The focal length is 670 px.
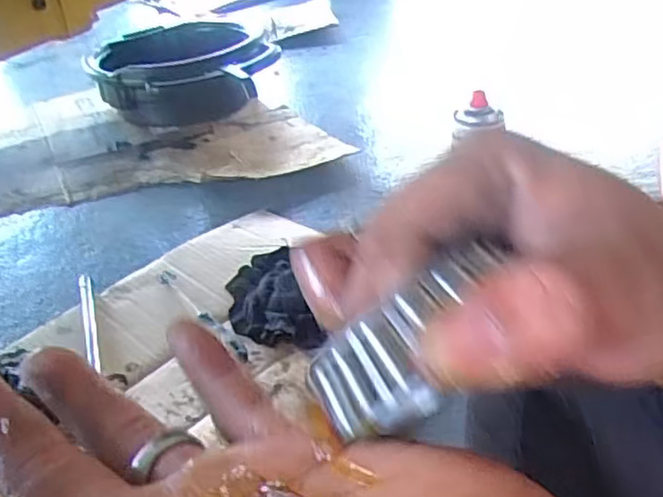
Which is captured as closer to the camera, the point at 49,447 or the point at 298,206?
the point at 49,447

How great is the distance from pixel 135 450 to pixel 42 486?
0.02m

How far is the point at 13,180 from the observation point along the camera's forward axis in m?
1.17

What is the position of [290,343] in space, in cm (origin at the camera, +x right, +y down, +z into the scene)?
(-4.7, 11.0, 76.6)

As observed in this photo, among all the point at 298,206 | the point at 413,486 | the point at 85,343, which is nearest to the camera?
the point at 413,486

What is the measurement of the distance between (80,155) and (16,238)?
257 millimetres

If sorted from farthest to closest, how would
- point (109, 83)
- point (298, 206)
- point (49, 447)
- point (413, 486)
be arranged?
point (109, 83) → point (298, 206) → point (49, 447) → point (413, 486)

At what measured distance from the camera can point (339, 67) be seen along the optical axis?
5.639 feet

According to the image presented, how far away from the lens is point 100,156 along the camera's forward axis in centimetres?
125.4

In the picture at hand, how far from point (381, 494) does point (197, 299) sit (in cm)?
73.8

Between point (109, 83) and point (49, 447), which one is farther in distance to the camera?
point (109, 83)

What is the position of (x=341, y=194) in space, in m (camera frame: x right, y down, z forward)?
(0.016, -0.086, 1.057)

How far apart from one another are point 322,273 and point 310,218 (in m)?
0.82

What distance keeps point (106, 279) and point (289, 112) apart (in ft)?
1.87

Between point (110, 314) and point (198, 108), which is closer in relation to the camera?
point (110, 314)

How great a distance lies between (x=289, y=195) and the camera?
3.423ft

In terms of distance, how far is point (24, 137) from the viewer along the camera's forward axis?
134.5 centimetres

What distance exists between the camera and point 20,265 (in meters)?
0.98

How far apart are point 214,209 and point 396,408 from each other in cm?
92.6

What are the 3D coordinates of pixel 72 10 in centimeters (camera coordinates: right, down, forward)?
(-28.9, -26.6, 74.3)

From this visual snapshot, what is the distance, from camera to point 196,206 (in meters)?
1.07

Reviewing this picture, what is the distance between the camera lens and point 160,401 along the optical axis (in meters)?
0.71

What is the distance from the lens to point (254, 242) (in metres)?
0.94
